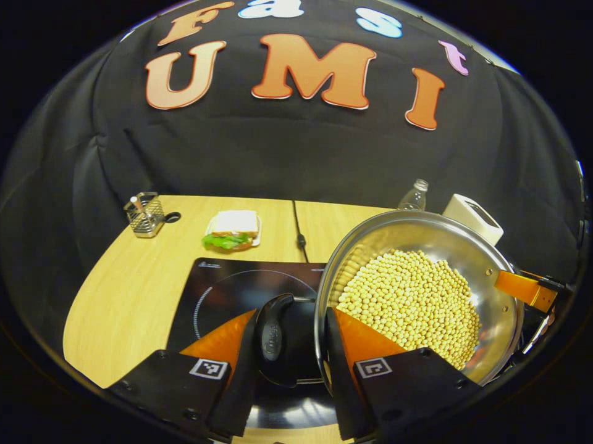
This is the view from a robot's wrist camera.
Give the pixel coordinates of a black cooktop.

column 221, row 296

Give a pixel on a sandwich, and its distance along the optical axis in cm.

column 232, row 227, 45.3 centimetres

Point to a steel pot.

column 450, row 240

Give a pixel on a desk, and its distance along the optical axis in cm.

column 141, row 290, 28.9 centimetres

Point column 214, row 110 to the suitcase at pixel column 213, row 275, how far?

I don't see any suitcase in this image.

